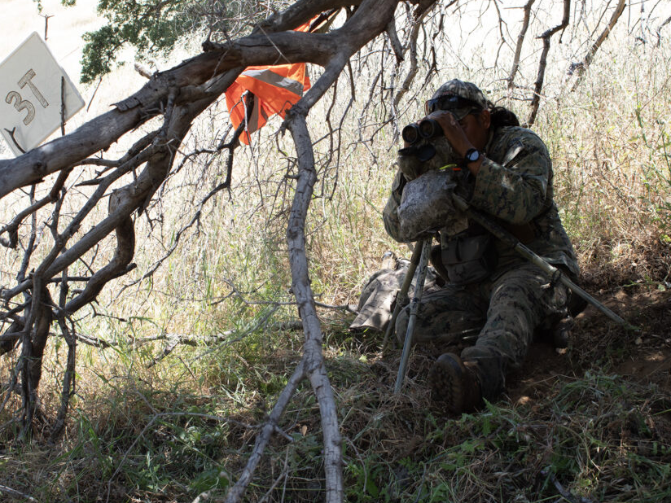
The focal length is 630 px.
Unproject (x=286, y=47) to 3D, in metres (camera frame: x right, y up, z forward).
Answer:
(-0.19, 0.78, 2.39)

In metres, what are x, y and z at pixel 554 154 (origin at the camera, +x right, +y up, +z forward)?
(1.62, 0.72, 4.69)

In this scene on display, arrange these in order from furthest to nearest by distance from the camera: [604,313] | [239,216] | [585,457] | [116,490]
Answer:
[239,216], [604,313], [116,490], [585,457]

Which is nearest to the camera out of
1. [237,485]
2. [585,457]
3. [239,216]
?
[237,485]

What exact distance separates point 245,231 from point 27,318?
175 centimetres

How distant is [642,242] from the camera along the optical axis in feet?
12.3

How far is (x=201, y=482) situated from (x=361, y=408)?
2.68 ft

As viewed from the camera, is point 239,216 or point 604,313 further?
point 239,216

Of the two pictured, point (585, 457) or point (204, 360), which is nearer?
point (585, 457)

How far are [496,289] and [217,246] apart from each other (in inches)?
78.7

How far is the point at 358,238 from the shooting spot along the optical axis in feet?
15.6

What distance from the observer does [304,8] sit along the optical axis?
2.71m

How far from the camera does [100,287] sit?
10.4 feet

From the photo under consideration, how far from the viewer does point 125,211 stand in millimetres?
2735

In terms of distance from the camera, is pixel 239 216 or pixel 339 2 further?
pixel 239 216

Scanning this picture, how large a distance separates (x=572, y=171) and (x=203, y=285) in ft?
8.89

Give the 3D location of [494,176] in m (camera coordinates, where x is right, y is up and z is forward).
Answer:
(0.76, 0.36, 3.02)

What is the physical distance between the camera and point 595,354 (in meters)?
3.12

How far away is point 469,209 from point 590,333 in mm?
918

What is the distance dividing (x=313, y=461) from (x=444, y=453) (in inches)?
22.7

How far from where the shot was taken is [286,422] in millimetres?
3002

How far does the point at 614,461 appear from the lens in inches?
87.9

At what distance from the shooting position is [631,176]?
415 centimetres
